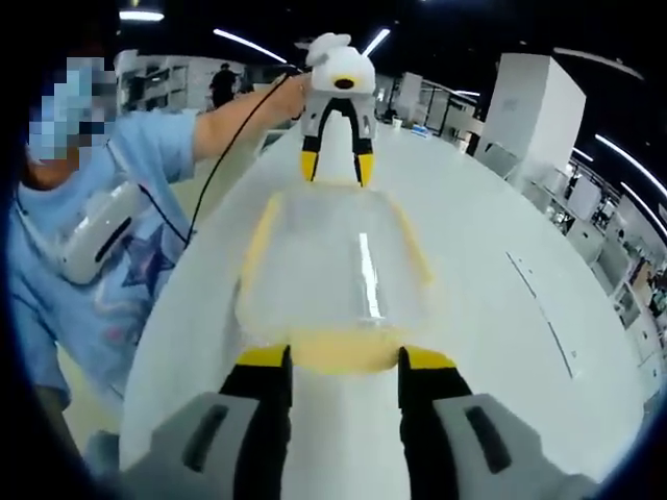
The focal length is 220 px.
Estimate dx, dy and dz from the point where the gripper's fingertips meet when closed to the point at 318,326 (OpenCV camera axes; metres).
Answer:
(-0.037, 0.014, 0.071)

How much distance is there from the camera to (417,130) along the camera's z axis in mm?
1366

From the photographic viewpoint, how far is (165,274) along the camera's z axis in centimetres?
25.3

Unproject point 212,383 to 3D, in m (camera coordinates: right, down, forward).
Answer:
(-0.114, 0.111, 0.136)

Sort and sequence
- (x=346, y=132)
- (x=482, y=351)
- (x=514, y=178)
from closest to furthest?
1. (x=482, y=351)
2. (x=346, y=132)
3. (x=514, y=178)

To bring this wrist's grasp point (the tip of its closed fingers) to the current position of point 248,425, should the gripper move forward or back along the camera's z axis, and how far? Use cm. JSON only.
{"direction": "back", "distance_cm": 8.2}

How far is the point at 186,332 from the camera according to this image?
164 mm

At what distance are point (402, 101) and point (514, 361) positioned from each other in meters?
6.013

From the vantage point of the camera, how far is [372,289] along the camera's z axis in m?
0.250

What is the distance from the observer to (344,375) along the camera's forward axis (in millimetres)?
169

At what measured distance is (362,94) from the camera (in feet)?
0.719

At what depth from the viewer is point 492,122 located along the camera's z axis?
2.279 m

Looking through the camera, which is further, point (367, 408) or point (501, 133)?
point (501, 133)

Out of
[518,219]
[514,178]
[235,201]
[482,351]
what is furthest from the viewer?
[514,178]

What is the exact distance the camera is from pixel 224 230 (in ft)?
0.947

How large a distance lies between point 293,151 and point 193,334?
59.5cm

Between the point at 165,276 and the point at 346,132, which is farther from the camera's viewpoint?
the point at 346,132

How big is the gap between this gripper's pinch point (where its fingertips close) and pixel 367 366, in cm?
1.7

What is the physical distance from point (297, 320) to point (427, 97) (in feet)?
20.534

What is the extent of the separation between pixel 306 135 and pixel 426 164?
2.090 ft

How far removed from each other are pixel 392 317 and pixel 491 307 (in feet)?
0.509

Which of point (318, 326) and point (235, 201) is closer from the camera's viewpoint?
point (318, 326)

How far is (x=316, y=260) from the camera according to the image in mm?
269

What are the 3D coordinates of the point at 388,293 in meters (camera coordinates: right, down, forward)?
(0.049, 0.046, 0.249)

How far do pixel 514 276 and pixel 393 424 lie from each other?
33.4 centimetres

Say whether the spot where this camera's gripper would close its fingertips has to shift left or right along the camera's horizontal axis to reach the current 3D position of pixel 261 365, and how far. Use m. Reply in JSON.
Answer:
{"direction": "left", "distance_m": 0.049}

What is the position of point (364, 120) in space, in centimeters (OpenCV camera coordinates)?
(2.4, -17.4, 25.0)
